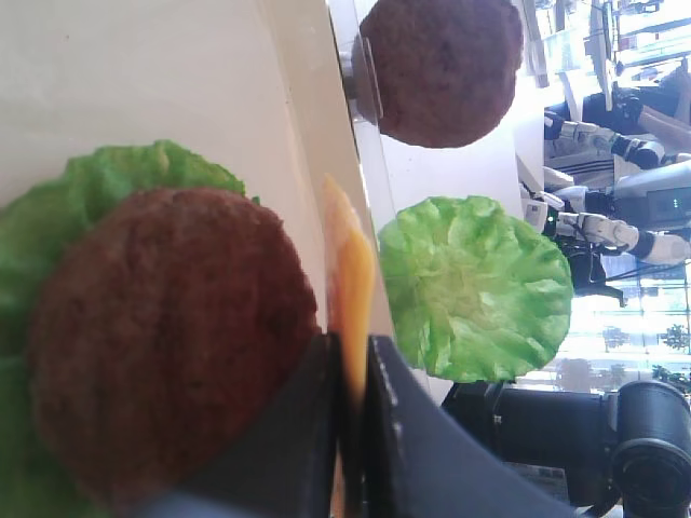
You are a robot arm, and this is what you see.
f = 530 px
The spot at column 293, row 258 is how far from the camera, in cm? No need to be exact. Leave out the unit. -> 16
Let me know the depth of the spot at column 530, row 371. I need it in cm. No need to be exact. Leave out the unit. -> 30
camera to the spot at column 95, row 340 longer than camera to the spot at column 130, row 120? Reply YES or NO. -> NO.
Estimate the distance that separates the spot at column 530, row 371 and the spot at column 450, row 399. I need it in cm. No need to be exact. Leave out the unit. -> 18
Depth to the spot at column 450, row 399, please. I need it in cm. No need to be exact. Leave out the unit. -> 47
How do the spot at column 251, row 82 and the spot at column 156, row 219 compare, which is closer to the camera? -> spot at column 156, row 219
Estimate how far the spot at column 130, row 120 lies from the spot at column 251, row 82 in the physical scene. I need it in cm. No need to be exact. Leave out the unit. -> 6
